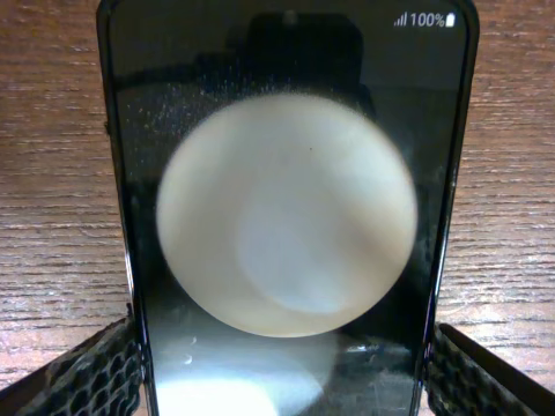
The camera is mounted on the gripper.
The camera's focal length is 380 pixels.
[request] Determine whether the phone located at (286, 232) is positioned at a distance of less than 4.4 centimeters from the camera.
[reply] No
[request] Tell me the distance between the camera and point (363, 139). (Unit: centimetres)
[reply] 8.2 centimeters
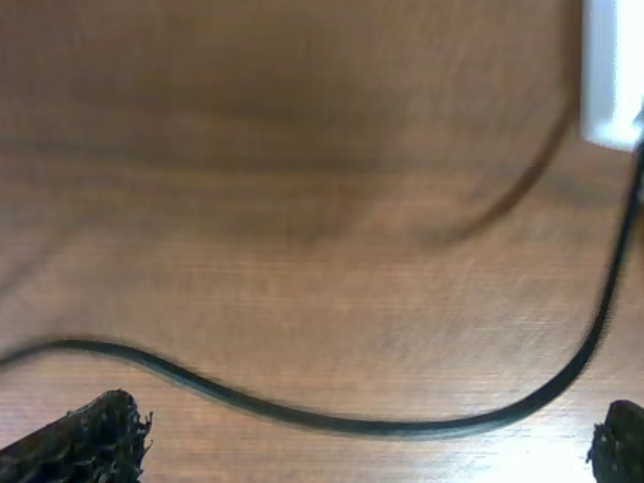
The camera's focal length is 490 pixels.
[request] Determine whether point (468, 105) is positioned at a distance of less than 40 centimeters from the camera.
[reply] Yes
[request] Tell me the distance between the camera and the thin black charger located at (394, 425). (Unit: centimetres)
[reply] 19.1 centimeters
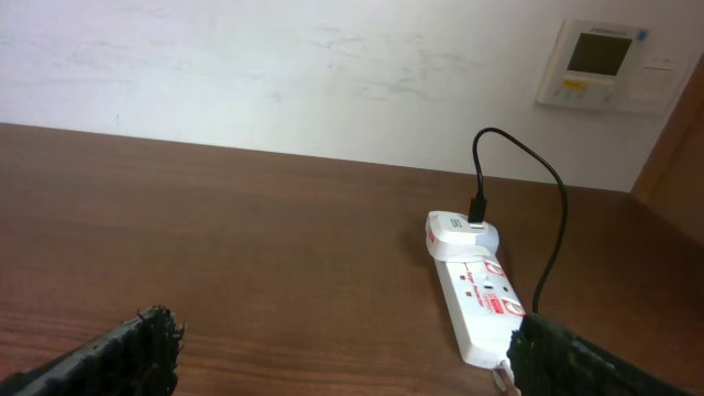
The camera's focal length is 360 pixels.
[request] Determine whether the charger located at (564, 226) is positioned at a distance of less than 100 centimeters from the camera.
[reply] Yes
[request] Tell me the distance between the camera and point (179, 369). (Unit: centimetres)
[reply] 25.5 centimeters
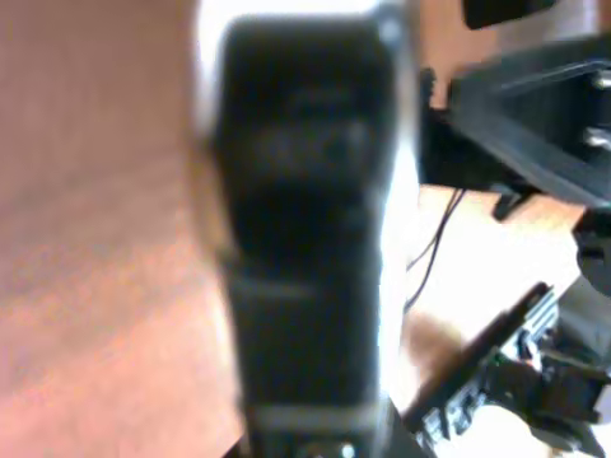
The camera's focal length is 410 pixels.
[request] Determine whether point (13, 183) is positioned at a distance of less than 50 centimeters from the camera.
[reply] Yes
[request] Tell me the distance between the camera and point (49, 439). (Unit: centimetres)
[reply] 26.0 centimeters
